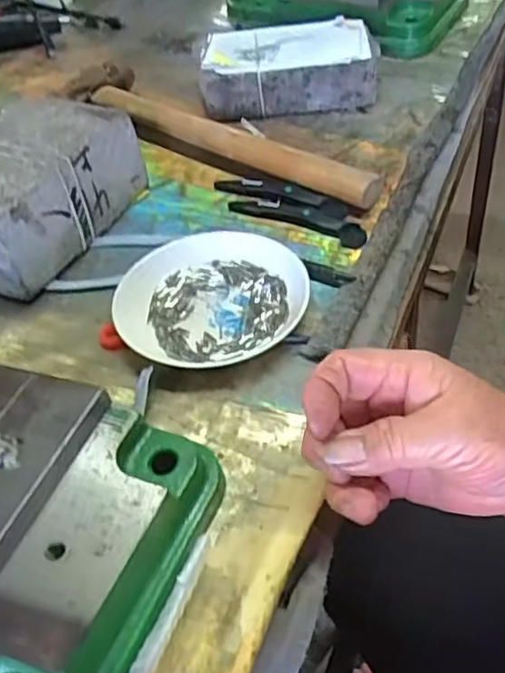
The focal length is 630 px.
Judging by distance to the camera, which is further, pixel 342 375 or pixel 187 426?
pixel 187 426

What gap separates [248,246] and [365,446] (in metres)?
0.205

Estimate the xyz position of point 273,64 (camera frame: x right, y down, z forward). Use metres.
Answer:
(0.020, -0.226, 0.553)

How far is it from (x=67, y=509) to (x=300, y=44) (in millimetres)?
450

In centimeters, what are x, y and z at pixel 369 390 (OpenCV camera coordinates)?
(5.2, 2.4, 27.4)

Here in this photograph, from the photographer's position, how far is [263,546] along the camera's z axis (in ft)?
0.948

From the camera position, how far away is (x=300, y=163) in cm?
48.0

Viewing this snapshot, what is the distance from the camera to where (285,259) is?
0.414 meters

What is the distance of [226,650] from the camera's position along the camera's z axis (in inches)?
9.95

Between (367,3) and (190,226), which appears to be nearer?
(190,226)

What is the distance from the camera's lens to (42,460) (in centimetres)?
28.6

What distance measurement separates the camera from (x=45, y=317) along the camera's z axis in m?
0.428

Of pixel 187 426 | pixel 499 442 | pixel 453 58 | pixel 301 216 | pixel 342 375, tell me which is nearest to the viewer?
pixel 499 442

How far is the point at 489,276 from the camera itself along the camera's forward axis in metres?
1.141

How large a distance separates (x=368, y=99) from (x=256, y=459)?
1.216 ft

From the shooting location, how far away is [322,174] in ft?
1.531

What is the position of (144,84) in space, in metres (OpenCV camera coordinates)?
(-0.101, -0.241, 0.649)

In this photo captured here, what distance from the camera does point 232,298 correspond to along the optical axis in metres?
0.413

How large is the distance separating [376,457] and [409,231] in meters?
0.226

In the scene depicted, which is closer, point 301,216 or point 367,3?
point 301,216

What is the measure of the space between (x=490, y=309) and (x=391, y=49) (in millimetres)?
624

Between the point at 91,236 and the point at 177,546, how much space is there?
260 millimetres

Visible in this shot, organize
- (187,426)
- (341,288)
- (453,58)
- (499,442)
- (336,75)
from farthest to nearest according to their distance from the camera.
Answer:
(453,58), (336,75), (341,288), (187,426), (499,442)
